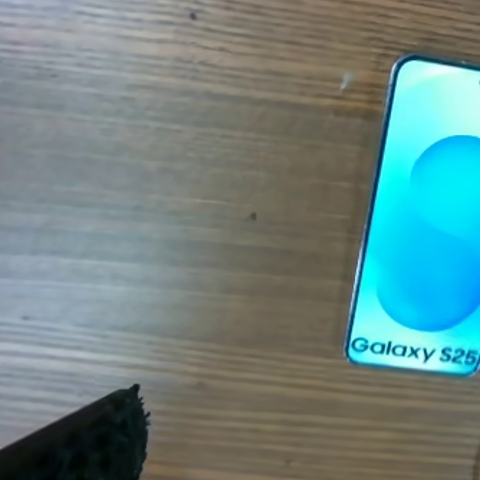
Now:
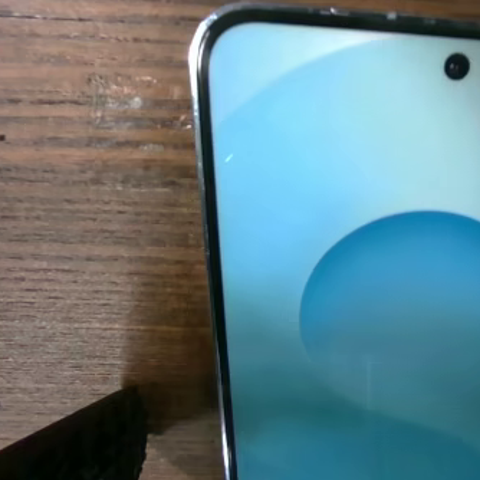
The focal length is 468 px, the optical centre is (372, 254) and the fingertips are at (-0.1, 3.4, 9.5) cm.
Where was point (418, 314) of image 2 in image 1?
[458, 181]
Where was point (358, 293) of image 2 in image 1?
[436, 167]
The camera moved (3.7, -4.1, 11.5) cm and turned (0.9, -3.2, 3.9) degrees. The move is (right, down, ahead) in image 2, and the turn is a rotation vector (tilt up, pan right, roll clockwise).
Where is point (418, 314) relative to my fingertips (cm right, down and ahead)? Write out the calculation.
Same point in image 1: (458, 181)
Lens distortion: small
Without the rotation = (458, 181) rotated by (-0.9, 3.2, -3.9) degrees = (480, 181)
Shift in y = 181 − 314 = -133 px
Pixels from centre = 181 − 254 = -73 px
Depth = (focal length × move down − pixels from centre × move ahead) / shift = (468 × (-4.1) − (-73) × 11.5) / (-133) = (-1918.8 − (-839.5)) / (-133) = -1079.3 / (-133) = 8.1 cm
Right of the camera = (x − centre x) × depth / focal length = (418 − 372) × 8.1 / 468 = 0.8 cm
Down from the camera = (y − centre y) × depth / focal length = (314 − 254) × 8.1 / 468 = 1.0 cm
Offset = (right, down, depth) − fingertips = (0.8, 1.0, 8.1) − (-0.1, 3.4, 9.5) = (0.9, -2.4, -1.4) cm
Would the fingertips close on that exact spot? no
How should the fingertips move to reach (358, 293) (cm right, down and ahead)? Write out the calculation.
Same point in image 1: (436, 167)
Lens distortion: small
Without the rotation = (436, 167) rotated by (-0.9, 3.2, -3.9) degrees = (457, 169)
Shift in y = 169 − 293 = -124 px
Pixels from centre = 169 − 254 = -85 px
Depth = (focal length × move down − pixels from centre × move ahead) / shift = (468 × (-4.1) − (-85) × 11.5) / (-124) = (-1918.8 − (-977.5)) / (-124) = -941.3 / (-124) = 7.6 cm
Right of the camera = (x − centre x) × depth / focal length = (358 − 372) × 7.6 / 468 = -0.2 cm
Down from the camera = (y − centre y) × depth / focal length = (293 − 254) × 7.6 / 468 = 0.6 cm
Offset = (right, down, depth) − fingertips = (-0.2, 0.6, 7.6) − (-0.1, 3.4, 9.5) = (-0.1, -2.8, -1.9) cm
Would the fingertips close on that exact spot? no
